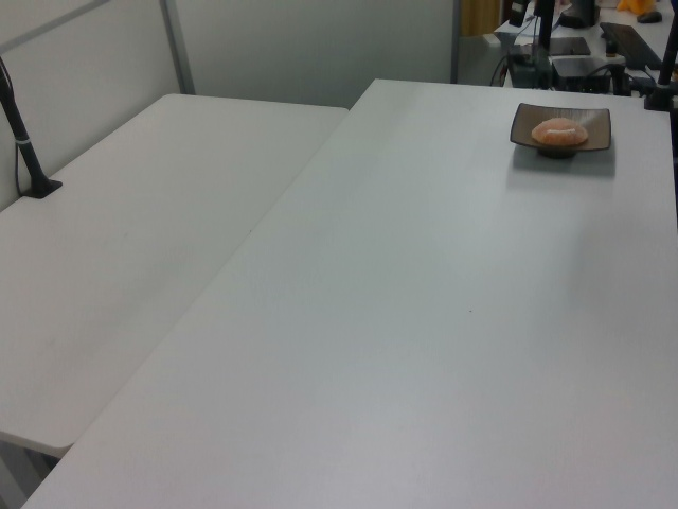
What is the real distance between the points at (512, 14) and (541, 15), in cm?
10.1
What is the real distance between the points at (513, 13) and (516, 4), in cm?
1.4
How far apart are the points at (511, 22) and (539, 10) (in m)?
0.092
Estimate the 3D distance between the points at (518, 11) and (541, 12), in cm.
10.1
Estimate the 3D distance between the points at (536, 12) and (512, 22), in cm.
9.2
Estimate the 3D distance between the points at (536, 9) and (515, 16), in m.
0.099
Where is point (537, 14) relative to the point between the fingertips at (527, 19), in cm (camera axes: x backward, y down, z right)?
-2.7, -1.9, 2.6
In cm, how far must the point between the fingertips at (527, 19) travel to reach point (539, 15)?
4.3
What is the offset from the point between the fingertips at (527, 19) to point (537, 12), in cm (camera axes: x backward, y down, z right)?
-2.6, -2.2, 2.6
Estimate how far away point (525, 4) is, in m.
1.038
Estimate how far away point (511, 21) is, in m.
1.058
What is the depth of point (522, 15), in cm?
104.7
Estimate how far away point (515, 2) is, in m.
1.038
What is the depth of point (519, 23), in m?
1.056
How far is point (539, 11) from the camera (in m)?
1.118
